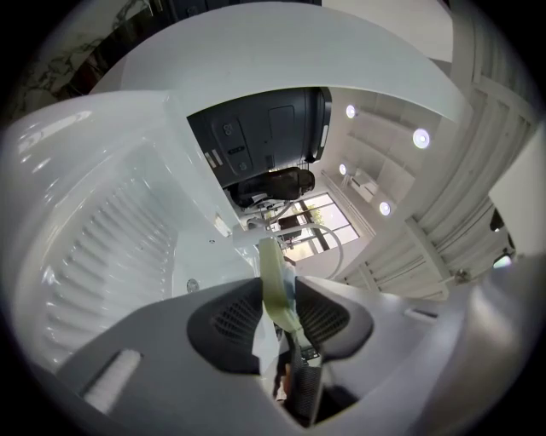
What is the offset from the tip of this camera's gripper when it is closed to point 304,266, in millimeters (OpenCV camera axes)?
(1198, 1901, 4760)

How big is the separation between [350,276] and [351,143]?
560.1 centimetres

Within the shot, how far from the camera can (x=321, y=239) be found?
5.36 m

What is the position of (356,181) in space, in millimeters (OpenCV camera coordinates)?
(3476, -1528, 4852)

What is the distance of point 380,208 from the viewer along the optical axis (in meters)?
4.15

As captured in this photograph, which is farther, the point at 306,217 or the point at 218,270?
the point at 306,217

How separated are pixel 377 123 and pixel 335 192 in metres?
3.61

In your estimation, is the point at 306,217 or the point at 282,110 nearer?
the point at 282,110

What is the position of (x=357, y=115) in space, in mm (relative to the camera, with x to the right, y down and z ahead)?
(3306, -4078, 3766)

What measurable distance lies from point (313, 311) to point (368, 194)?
20.524ft

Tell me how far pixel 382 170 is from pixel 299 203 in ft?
12.93

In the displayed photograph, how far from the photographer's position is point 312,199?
642.2 centimetres

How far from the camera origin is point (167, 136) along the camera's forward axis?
0.563 ft

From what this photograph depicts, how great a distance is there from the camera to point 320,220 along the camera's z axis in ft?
18.94

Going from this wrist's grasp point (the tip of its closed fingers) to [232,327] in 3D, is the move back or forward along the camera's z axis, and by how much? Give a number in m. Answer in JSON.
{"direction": "back", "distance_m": 0.037}

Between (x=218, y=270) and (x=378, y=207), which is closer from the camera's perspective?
(x=218, y=270)

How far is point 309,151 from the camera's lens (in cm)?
72.3

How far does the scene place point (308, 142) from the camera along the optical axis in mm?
662

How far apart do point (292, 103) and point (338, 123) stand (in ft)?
18.37

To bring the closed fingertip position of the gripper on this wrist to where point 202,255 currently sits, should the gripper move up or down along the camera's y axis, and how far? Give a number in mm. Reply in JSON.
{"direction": "down", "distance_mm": 64}

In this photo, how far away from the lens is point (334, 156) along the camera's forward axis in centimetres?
561.3

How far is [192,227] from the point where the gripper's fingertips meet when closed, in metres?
0.26

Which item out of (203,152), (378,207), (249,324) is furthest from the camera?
(378,207)

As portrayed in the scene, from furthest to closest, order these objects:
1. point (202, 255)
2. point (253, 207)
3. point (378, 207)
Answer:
point (378, 207) → point (253, 207) → point (202, 255)

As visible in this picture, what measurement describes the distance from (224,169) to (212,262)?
497 mm

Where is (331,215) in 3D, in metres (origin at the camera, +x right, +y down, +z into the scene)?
(2.693, -0.114, 5.809)

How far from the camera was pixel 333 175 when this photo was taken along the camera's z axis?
20.888 feet
